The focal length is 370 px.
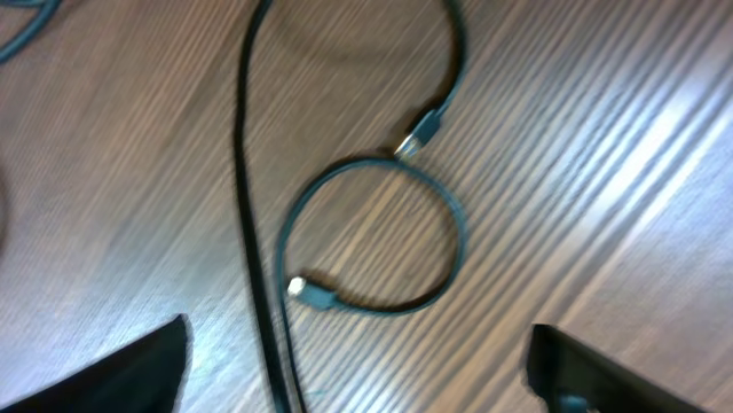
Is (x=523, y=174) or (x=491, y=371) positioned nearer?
(x=523, y=174)

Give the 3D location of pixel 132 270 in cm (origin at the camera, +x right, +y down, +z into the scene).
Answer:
(-14.2, 4.0, 22.8)

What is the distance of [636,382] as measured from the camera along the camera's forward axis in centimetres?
6.4

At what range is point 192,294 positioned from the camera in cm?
23.0

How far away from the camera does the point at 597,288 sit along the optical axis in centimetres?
23.3

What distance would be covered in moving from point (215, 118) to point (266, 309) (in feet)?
0.390

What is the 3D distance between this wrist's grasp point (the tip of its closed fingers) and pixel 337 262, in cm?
13.4

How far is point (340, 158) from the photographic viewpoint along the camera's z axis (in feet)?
0.715

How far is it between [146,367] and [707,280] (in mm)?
306

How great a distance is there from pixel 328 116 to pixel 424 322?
140 millimetres

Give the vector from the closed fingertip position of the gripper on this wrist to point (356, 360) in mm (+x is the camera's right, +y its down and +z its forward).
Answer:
(-4, 65, 144)

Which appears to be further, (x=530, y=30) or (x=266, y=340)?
(x=266, y=340)

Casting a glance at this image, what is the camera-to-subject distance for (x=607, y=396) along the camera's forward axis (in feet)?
0.219

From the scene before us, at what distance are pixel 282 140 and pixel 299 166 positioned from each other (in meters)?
0.018

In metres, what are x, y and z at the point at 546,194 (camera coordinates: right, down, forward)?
(0.111, -0.007, 0.223)

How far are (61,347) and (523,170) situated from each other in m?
0.310

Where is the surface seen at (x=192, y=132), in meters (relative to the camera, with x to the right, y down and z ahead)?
(-0.099, -0.042, 0.215)

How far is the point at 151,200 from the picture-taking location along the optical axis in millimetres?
221

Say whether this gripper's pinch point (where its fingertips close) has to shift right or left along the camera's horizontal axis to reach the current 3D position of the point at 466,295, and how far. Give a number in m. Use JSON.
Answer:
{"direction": "right", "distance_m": 0.065}

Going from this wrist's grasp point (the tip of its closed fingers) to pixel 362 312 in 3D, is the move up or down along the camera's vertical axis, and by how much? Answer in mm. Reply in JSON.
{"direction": "down", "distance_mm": 32}

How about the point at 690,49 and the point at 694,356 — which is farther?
the point at 694,356

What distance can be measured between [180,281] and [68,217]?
3.02 inches

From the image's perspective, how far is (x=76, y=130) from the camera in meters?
0.214

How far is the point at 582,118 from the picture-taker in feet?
0.708

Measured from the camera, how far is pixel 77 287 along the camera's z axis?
0.229 m
